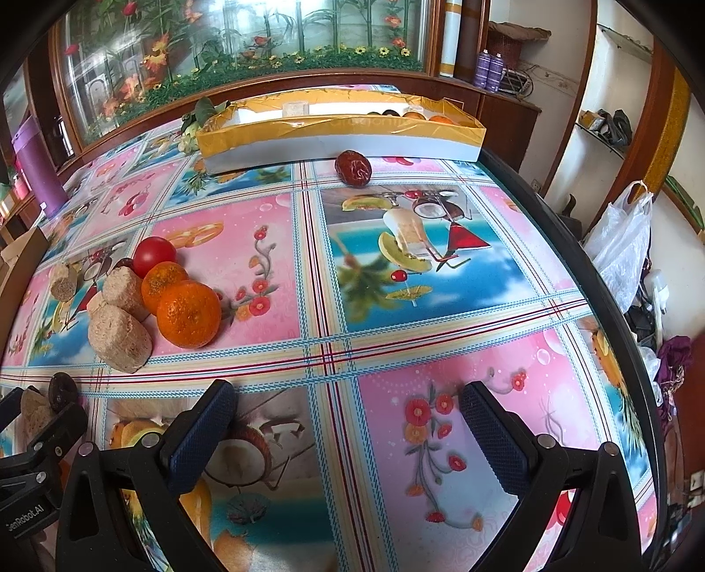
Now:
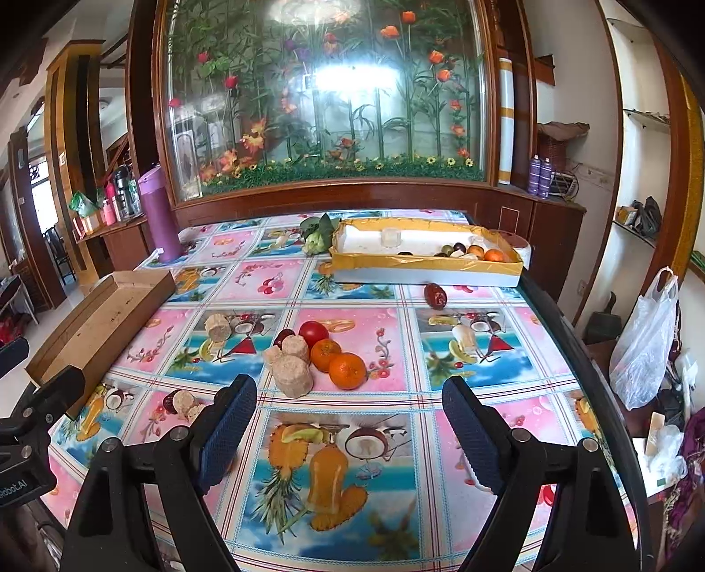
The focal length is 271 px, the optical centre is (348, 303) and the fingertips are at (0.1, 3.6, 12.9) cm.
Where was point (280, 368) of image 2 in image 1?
[93, 333]
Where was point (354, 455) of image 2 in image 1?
[218, 478]
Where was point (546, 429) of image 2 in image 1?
[560, 391]
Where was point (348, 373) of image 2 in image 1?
[180, 322]
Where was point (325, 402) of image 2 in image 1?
[169, 375]
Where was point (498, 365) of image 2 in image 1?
[469, 274]
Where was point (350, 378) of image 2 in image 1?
[186, 330]
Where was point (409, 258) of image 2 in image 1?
[309, 119]
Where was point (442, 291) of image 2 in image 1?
[363, 158]
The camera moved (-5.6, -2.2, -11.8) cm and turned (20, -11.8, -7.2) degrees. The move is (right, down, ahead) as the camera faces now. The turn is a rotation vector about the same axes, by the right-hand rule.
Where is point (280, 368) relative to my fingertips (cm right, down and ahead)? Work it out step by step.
In image 1: (93, 333)
Lens distortion: too large to triangulate
Estimated depth ~ 22.9 cm
Right of the camera ~ -6.0 cm
Down from the camera ~ 5.8 cm
Offset = (right, down, depth) - fingertips = (-6.0, 5.8, 22.9) - (0.1, 3.6, 12.9) = (-6.1, 2.2, 10.0) cm
Is that point where the fingertips would close? no
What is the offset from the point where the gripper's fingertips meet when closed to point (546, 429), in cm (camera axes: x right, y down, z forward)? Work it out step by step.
In image 1: (560, 391)
Lens distortion: large, but it has little effect on this depth
With the camera's turn undone = (560, 391) rotated by (-20, 11.8, 7.2) degrees = (724, 609)
Parallax in y = 609 - 429 = 180 px
Pixels from centre = 609 - 303 = 306 px
Depth = (focal length * move down - pixels from centre * move ahead) / parallax = (271 * (-2.2) - 306 * (-11.8)) / 180 = (-596.2 - (-3610.8)) / 180 = 3014.6 / 180 = 16.7 cm
Right of the camera ~ 16.9 cm
Down from the camera ~ 10.7 cm
Offset = (right, down, depth) - fingertips = (16.9, 10.7, 16.7) - (0.1, 3.6, 12.9) = (16.8, 7.1, 3.8) cm
Is that point where the fingertips would close? no
